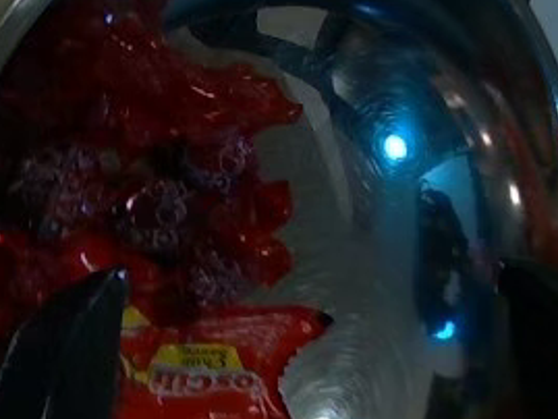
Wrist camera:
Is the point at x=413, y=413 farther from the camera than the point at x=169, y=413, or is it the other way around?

The point at x=413, y=413

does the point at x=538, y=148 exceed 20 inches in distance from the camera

No

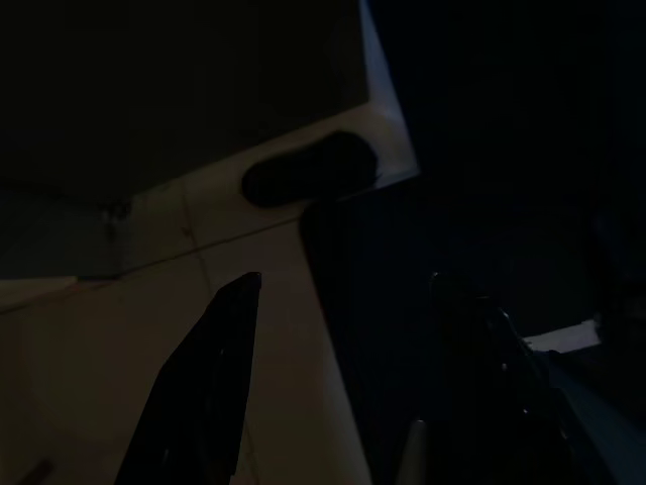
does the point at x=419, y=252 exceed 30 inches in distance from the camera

No

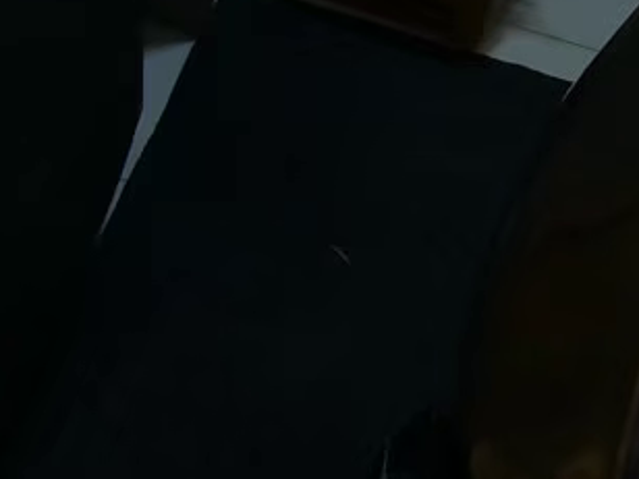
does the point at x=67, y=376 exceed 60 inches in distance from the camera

No

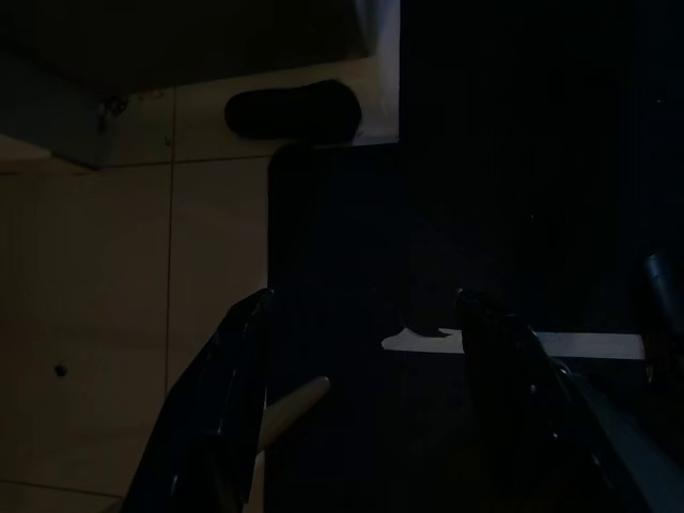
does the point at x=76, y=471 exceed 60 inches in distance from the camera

No

